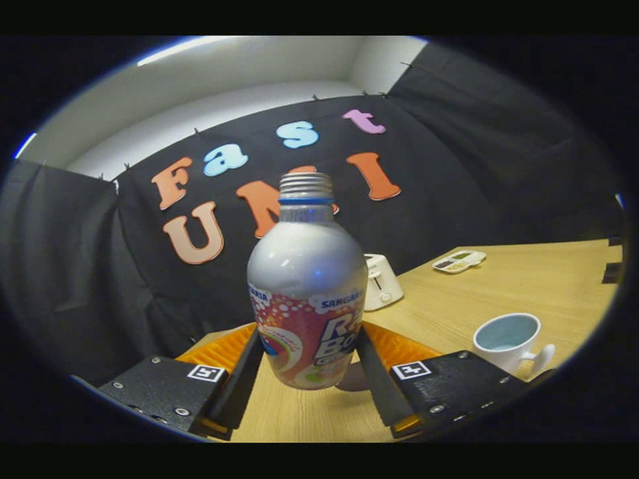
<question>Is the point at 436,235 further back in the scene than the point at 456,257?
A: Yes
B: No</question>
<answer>A</answer>
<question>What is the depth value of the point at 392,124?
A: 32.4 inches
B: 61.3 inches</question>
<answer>A</answer>
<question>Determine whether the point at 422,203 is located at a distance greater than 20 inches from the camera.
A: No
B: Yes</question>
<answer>B</answer>
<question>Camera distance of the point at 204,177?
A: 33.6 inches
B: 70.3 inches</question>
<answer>A</answer>
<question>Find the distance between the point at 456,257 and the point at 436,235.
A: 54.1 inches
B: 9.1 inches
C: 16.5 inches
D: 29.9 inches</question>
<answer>B</answer>
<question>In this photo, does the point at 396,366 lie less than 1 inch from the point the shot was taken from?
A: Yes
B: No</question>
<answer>B</answer>
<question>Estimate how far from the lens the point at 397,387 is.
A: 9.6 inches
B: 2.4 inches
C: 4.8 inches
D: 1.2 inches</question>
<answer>B</answer>
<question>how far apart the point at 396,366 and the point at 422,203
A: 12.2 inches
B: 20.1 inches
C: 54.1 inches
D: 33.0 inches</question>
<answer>D</answer>
